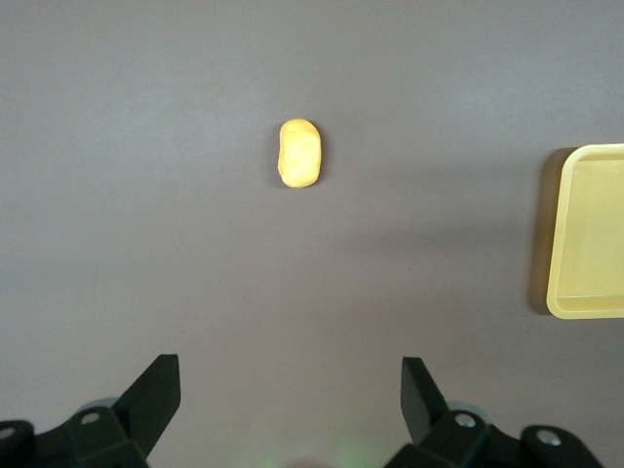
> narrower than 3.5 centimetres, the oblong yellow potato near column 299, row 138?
no
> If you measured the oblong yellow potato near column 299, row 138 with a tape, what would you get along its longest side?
approximately 3.5 inches
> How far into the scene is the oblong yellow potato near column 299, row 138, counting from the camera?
approximately 19.2 inches
